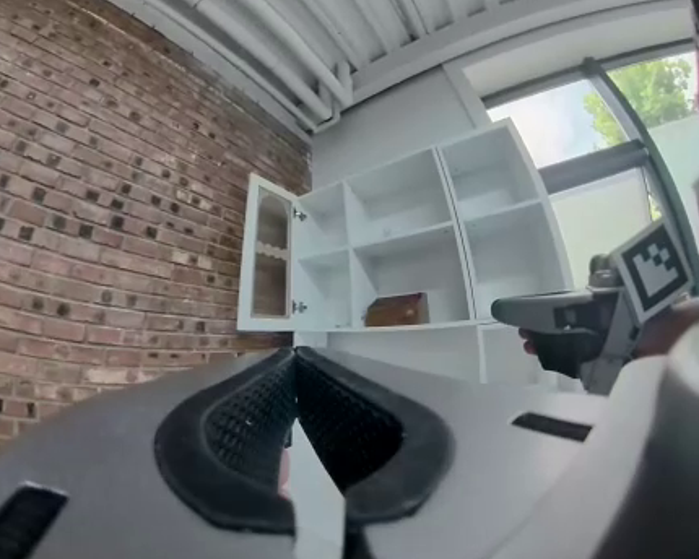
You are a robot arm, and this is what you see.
What's the distance from my viewpoint to pixel 503,106?
Answer:
1.318 m
What distance separates the door at pixel 269,255 from the camera?
Answer:
0.950 m
How much distance separates the camera from pixel 192,43?
Answer:
0.682 m
Tell me how far into the scene pixel 143,65 sits, measured from the camera.
Answer:
0.515 m
So how far away from us is pixel 496,182 in this picture?
Answer:
0.951 m
